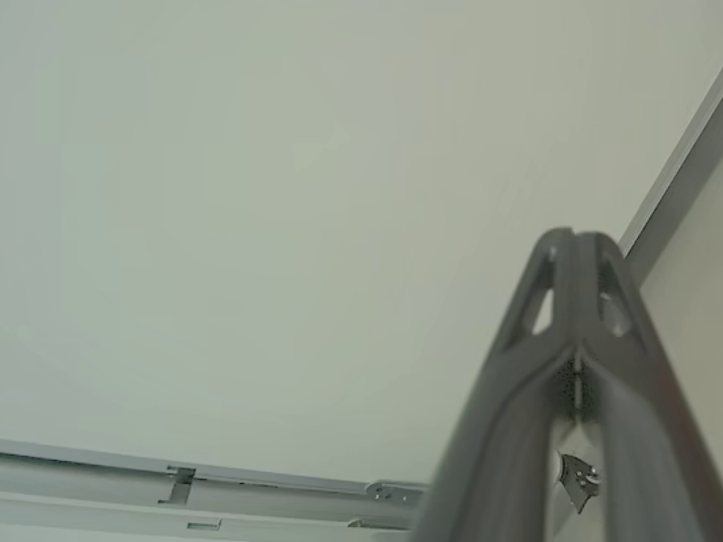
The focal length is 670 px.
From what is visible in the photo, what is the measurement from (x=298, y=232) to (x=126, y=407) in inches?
12.95

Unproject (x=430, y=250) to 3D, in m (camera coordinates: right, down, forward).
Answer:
(0.081, -0.023, 0.791)

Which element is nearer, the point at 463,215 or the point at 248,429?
the point at 463,215

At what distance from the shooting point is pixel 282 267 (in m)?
0.81

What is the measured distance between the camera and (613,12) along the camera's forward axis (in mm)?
612

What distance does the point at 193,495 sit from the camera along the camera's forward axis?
3.113 ft

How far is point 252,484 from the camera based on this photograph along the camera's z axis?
3.333 feet

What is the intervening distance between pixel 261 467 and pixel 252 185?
1.447ft

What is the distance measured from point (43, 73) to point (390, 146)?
315 millimetres

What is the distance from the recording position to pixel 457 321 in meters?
0.85

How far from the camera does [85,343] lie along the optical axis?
2.842 ft

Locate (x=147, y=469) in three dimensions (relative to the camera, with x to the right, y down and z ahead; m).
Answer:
(-0.263, 0.253, 0.989)

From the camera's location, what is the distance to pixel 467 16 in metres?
0.62

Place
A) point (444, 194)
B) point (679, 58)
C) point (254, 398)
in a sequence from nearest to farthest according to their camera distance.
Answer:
point (679, 58) → point (444, 194) → point (254, 398)

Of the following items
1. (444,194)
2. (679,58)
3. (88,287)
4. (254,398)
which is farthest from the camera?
(254,398)

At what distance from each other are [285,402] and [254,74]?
442mm

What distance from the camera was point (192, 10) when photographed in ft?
2.08

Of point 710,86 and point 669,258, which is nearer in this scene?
point 710,86

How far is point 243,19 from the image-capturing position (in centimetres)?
63.8

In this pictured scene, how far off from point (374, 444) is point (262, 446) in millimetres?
146

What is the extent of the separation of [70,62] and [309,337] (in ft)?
1.28

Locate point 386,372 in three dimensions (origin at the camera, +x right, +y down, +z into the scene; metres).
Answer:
(0.036, 0.132, 0.907)

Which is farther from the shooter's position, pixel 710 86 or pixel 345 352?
pixel 345 352
